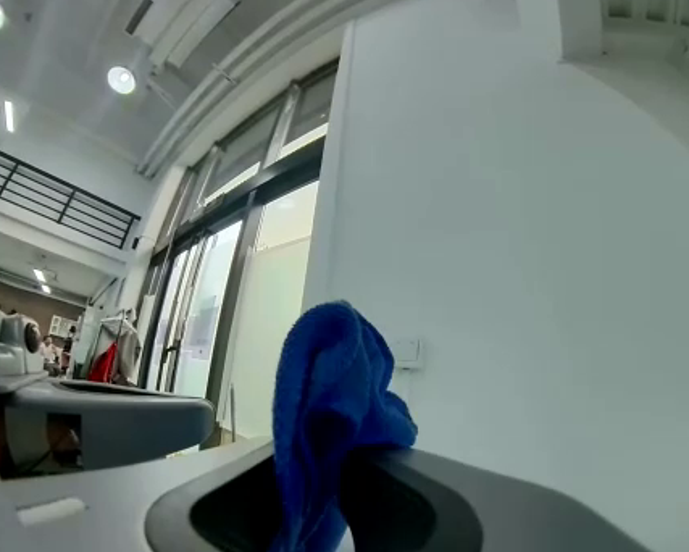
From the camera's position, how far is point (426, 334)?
604 mm

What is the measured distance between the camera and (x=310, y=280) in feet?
2.840

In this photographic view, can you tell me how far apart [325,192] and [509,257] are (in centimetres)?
73.5

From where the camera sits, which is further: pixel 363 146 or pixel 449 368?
pixel 363 146

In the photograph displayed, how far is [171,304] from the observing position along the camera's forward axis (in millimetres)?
2309

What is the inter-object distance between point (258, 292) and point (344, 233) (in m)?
0.940

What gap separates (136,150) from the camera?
3.927 meters

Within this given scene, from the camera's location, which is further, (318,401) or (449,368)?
(449,368)

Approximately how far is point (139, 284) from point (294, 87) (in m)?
3.676

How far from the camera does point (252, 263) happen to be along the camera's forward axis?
1764mm

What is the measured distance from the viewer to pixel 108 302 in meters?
3.212

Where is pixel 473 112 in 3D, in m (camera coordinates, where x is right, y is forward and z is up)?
(0.486, 0.809, 0.622)

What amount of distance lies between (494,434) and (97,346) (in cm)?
344.8

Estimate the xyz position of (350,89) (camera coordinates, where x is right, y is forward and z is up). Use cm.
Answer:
(6.0, 133.7, 112.9)

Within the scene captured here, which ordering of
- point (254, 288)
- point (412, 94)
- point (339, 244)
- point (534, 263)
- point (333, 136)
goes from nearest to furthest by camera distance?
1. point (534, 263)
2. point (339, 244)
3. point (412, 94)
4. point (333, 136)
5. point (254, 288)

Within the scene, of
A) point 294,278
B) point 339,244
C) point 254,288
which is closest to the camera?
point 339,244

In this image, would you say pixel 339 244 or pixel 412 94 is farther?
pixel 412 94

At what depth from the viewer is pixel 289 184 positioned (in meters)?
1.882

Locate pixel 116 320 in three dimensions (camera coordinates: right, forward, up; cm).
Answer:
(-264.5, 213.0, -43.1)

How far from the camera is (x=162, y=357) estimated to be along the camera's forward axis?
1.925m

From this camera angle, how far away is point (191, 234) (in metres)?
2.619

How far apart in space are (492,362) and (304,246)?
1.238 meters

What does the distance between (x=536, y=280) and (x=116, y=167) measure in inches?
258.13
